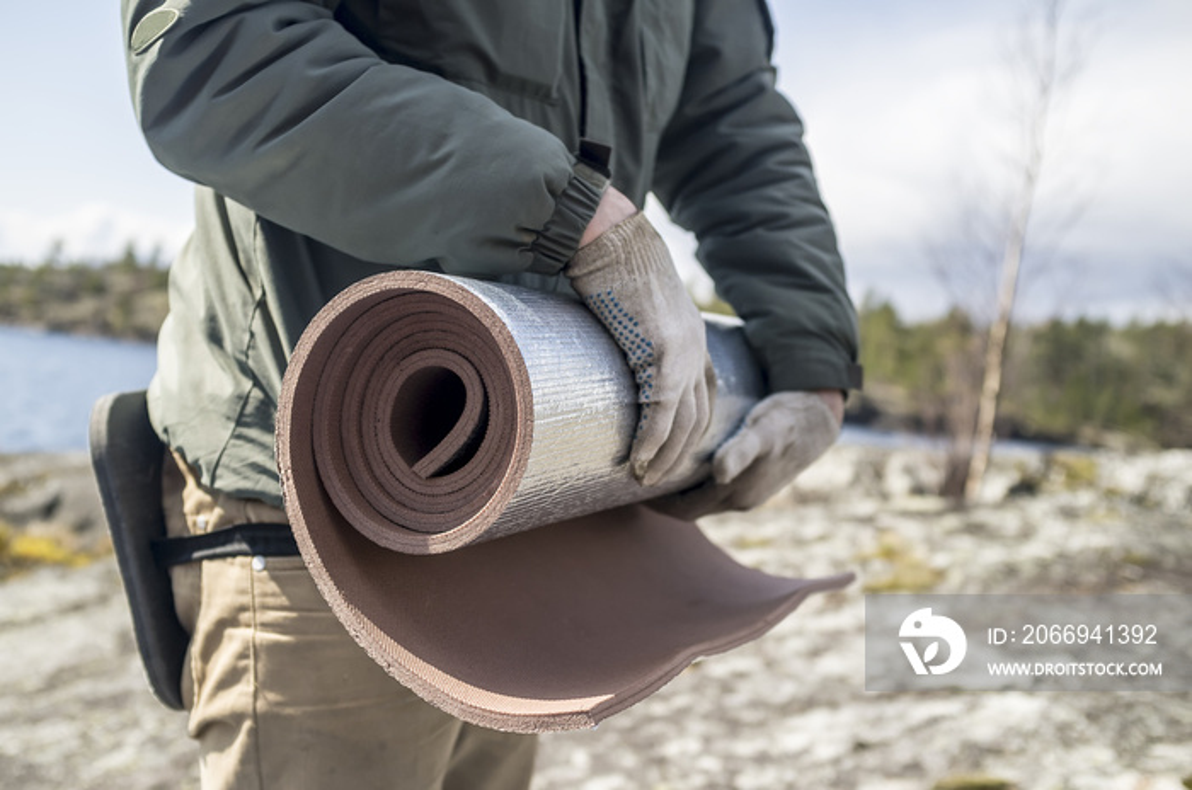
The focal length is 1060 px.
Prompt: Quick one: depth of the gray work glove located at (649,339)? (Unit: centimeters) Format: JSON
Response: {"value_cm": 73.3}

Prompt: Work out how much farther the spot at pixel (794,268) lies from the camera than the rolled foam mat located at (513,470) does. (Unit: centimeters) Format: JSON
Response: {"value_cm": 37.7}

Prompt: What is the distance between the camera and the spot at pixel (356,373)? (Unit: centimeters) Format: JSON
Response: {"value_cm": 70.5}

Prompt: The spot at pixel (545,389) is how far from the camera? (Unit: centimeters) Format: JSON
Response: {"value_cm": 64.4}

